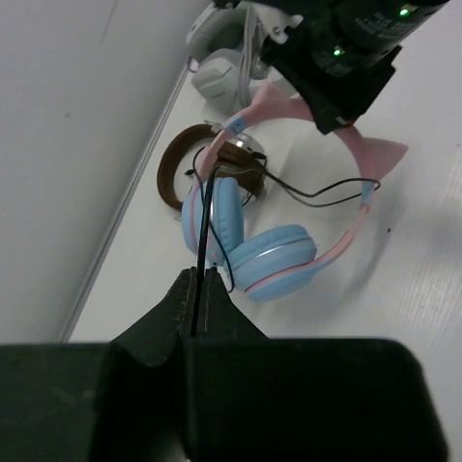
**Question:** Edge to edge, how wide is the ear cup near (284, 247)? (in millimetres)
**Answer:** 81 millimetres

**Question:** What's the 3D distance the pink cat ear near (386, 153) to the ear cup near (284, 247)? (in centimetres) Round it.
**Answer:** 15 centimetres

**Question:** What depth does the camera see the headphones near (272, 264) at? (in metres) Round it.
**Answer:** 0.34 metres

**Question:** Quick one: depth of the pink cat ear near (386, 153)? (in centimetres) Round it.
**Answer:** 38 centimetres

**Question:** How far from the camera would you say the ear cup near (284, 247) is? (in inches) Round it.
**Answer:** 13 inches

